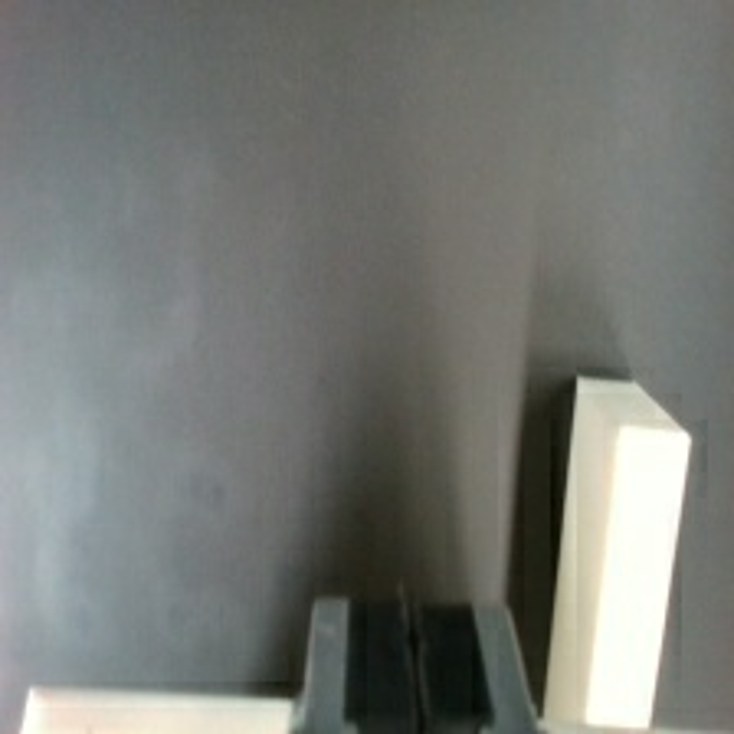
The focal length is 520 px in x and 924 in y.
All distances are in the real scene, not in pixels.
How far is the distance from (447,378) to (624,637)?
0.069 meters

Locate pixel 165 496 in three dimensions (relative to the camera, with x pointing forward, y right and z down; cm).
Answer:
(17.5, -7.0, 2.6)

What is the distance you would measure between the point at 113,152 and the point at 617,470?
0.521ft

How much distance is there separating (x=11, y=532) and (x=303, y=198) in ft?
0.388

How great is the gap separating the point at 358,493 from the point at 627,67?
11.5 centimetres

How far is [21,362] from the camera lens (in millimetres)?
166

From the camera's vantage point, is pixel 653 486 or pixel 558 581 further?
pixel 558 581

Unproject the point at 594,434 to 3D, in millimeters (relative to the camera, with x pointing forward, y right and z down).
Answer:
(163, 70, 13)

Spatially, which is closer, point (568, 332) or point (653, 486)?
point (653, 486)

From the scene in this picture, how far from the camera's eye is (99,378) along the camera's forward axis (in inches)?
6.62

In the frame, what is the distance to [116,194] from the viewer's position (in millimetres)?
159

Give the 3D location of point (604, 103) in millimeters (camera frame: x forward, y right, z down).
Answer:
(162, 72, -45)

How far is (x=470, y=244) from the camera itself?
0.547 ft

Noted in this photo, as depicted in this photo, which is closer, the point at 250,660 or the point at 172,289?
the point at 172,289

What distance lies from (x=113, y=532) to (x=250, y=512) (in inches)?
1.83

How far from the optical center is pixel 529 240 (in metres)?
0.167

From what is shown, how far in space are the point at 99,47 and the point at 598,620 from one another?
0.177 m

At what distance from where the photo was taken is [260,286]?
0.544 ft

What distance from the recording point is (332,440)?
0.175 m

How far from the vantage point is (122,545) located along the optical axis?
178 mm

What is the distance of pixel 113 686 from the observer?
186mm
